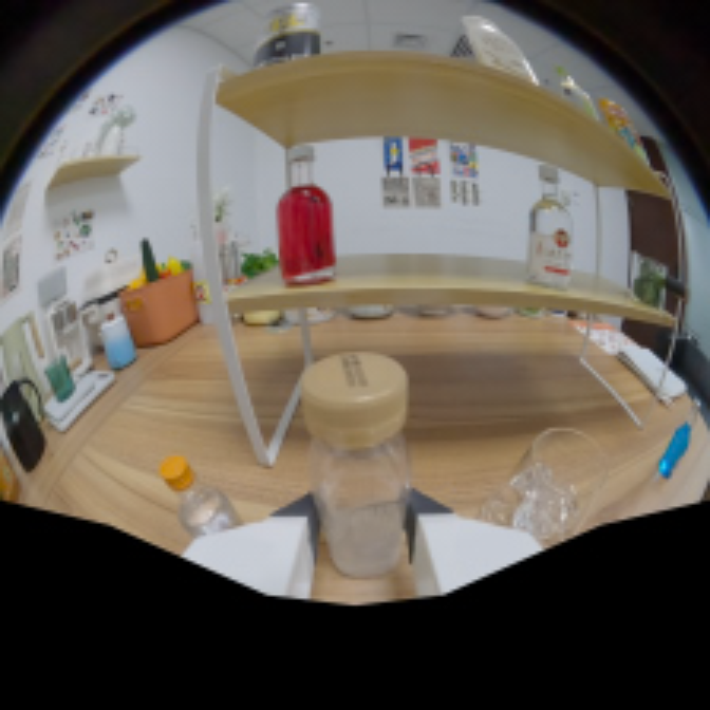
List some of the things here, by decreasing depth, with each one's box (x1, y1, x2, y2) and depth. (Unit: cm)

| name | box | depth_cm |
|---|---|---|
| orange basket | [120, 269, 200, 345] | 50.6 |
| red liquid bottle | [276, 146, 336, 285] | 15.6 |
| clear glass liquor bottle | [526, 165, 574, 288] | 15.0 |
| bottle with orange cap | [158, 456, 241, 536] | 11.7 |
| clear glass cup | [479, 428, 609, 548] | 11.2 |

